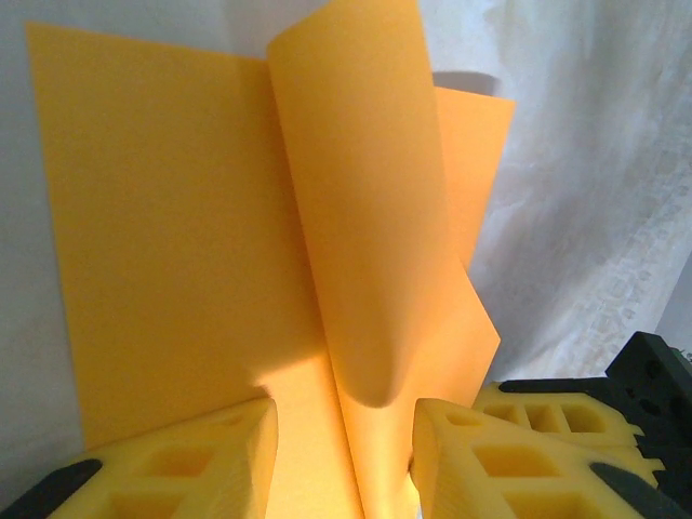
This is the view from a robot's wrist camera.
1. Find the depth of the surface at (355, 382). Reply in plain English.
9.1 cm from the camera.
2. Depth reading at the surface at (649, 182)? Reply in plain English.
The surface at (649, 182) sits about 24.3 cm away.
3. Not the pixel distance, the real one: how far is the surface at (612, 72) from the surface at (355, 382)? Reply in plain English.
Estimated: 14.8 cm.
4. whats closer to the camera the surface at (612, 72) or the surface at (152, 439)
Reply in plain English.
Closer: the surface at (152, 439)
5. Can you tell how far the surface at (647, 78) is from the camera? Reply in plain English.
Approximately 17.9 cm.
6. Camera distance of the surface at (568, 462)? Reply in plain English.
It's about 6.5 cm away.
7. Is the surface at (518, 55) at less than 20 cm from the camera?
yes
